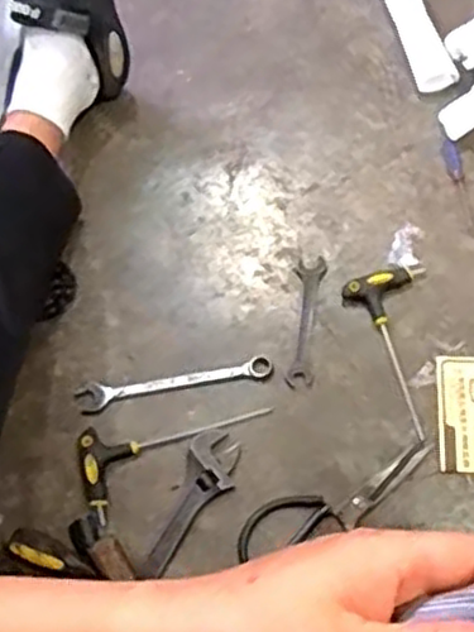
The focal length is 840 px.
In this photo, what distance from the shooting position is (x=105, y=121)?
3.545 feet

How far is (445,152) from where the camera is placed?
1.022 meters

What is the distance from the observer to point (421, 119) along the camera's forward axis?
3.428 feet

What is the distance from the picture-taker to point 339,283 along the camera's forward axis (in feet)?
3.175

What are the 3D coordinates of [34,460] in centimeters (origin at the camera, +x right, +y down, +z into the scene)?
(-21.1, 15.2, 89.7)

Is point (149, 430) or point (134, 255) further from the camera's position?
point (134, 255)

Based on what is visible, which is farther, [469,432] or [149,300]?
[149,300]

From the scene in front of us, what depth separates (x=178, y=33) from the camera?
1.132 metres

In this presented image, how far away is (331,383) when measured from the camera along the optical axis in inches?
36.11

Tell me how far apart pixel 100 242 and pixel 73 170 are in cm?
10.8

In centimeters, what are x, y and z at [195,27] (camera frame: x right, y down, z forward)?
(-5.5, -38.9, 113.7)

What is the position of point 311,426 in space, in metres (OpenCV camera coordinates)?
(0.082, 0.121, 0.907)

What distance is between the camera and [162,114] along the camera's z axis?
108.1 cm

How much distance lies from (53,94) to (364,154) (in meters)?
0.376

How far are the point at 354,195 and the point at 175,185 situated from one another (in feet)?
0.723

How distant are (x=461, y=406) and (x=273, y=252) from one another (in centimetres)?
28.5

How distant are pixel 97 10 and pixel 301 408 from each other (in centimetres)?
51.9

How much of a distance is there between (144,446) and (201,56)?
1.745 ft

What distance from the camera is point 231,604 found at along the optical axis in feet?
1.000

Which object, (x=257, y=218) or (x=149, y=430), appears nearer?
(x=149, y=430)

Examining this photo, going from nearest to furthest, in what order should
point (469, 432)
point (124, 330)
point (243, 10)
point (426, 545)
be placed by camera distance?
point (426, 545)
point (469, 432)
point (124, 330)
point (243, 10)

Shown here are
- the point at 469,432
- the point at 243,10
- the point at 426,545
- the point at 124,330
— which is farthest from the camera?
the point at 243,10

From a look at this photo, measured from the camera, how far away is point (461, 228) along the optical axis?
97.8cm
